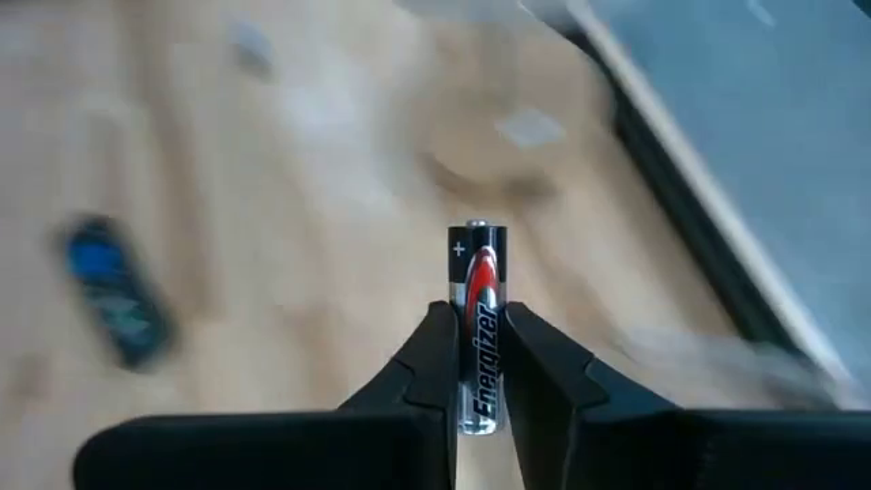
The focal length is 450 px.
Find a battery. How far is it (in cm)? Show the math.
Position in the image: (477, 240)
Edges: (477, 219), (477, 434)
Size in pixels = 434 − 219 = 215 px
True size ≈ 4.7 cm
Depth = focal length × true size / size in pixels = 450 × 4.7 / 215 = 9.8 cm
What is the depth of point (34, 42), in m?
0.433
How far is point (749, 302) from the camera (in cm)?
26.6
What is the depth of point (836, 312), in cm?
28.4
